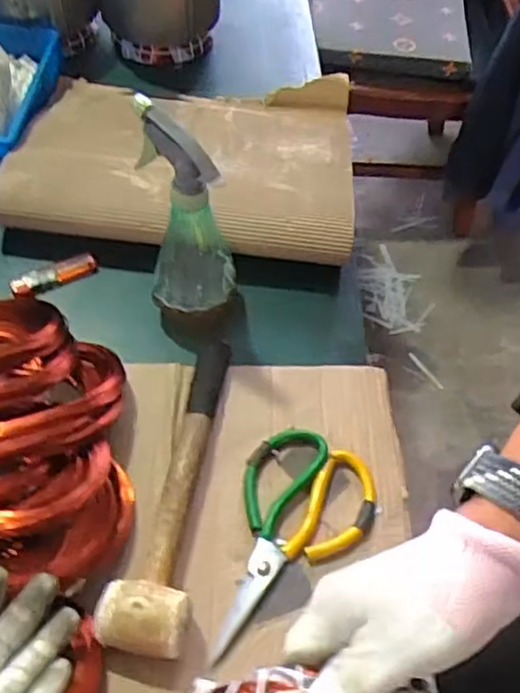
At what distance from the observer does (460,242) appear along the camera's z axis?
189.1 centimetres

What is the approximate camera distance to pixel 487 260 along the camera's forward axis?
1.869 meters

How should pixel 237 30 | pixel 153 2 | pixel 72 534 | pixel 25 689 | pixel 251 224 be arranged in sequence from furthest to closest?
pixel 237 30 → pixel 153 2 → pixel 251 224 → pixel 72 534 → pixel 25 689

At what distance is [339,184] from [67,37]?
431 mm

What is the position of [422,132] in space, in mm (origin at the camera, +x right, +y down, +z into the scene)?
(491, -649, 2017)

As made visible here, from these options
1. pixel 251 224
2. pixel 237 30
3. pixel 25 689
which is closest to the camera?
pixel 25 689

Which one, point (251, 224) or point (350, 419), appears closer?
point (350, 419)

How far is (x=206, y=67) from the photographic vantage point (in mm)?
900

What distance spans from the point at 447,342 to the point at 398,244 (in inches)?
15.11

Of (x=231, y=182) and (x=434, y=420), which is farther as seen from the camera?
(x=434, y=420)

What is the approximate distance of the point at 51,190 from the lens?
2.140ft

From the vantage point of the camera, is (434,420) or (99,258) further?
(434,420)

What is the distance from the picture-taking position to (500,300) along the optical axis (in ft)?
5.691

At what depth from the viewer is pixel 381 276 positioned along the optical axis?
5.864ft

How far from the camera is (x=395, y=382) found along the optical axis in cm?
158.7

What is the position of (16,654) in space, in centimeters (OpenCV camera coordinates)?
(-15.7, 19.8, 42.7)

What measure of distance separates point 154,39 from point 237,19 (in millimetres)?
114

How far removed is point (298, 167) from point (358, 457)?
325 mm

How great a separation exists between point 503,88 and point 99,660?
1.335m

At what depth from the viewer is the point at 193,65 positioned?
88.2 cm

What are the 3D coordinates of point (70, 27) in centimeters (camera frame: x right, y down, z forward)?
(-24.4, -41.1, 83.6)

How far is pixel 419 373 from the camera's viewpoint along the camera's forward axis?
1.594 m

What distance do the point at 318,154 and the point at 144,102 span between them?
0.293 meters
